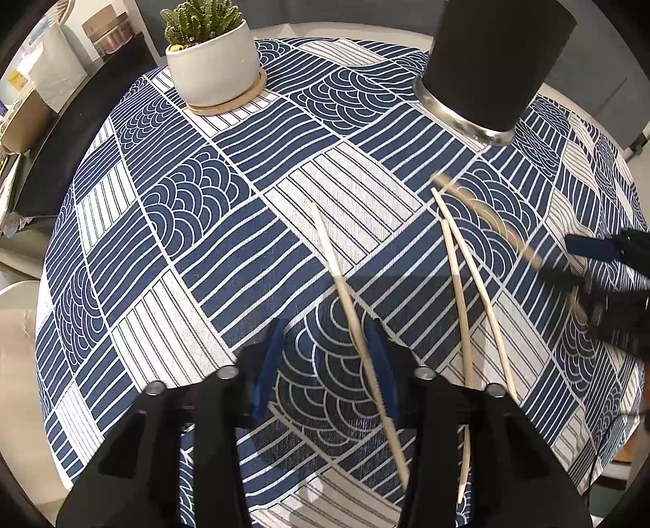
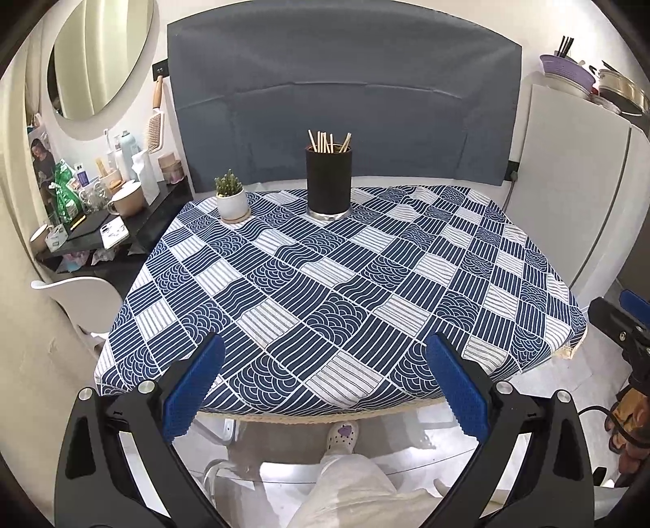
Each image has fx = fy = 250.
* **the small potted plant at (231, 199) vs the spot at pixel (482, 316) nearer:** The spot at pixel (482, 316)
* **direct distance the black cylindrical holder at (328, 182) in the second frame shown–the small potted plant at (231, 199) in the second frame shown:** 22.8cm
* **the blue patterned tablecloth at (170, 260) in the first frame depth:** 13.7cm
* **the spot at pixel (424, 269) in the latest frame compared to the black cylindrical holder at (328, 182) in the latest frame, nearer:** The spot at pixel (424, 269) in the latest frame
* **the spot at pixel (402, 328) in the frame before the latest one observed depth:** 12.6cm
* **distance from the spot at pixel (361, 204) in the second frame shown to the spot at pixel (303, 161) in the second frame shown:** 24.3cm
